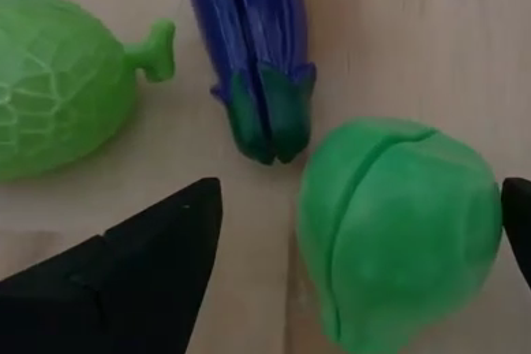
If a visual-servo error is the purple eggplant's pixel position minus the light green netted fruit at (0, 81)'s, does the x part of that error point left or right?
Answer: Right.
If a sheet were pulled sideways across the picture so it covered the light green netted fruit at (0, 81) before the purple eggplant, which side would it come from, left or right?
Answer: Left.
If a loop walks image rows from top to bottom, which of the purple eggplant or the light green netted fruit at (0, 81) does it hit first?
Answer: The purple eggplant.
